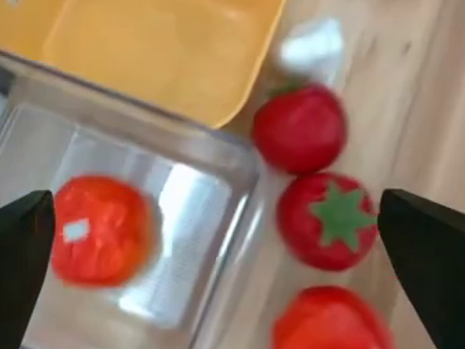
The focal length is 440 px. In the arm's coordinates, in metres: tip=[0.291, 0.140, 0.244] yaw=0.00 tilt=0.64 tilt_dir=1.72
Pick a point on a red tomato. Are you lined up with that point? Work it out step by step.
Red tomato: at (326, 212)
Where the gripper would land if lowered straight down: (226, 247)
Gap right in the image ≈ 0.064 m
Gap up in the image ≈ 0.018 m
Image right, in the arm's axes = (cos(yaw), sin(yaw)) = (cos(0.00), sin(0.00)) = (1.000, 0.000)
Image up, in the arm's axes = (-sin(yaw), cos(yaw)) = (0.000, 1.000)
Move = gap right × image right + gap up × image up = 0.064 × (1.000, 0.000) + 0.018 × (0.000, 1.000) = (0.064, 0.018) m
Target = tip + move = (0.291, 0.140) + (0.064, 0.018) = (0.355, 0.158) m
Length of the move = √(0.064² + 0.018²) = 0.066 m
Lined up (within 0.02 m)? 0.066 ≥ 0.02, so no
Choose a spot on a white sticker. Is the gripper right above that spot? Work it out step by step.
White sticker: at (77, 229)
Where the gripper would land if lowered straight down: (226, 247)
Gap right in the image ≈ -0.098 m
Gap up in the image ≈ 0.010 m
Image right, in the arm's axes = (cos(yaw), sin(yaw)) = (cos(0.00), sin(0.00)) = (1.000, 0.000)
Image up, in the arm's axes = (-sin(yaw), cos(yaw)) = (0.000, 1.000)
Move = gap right × image right + gap up × image up = -0.098 × (1.000, 0.000) + 0.010 × (0.000, 1.000) = (-0.098, 0.010) m
Target = tip + move = (0.291, 0.140) + (-0.098, 0.010) = (0.193, 0.150) m
Length of the move = √((-0.098)² + 0.010²) = 0.099 m
Lined up (within 0.02 m)? 0.099 ≥ 0.02, so no
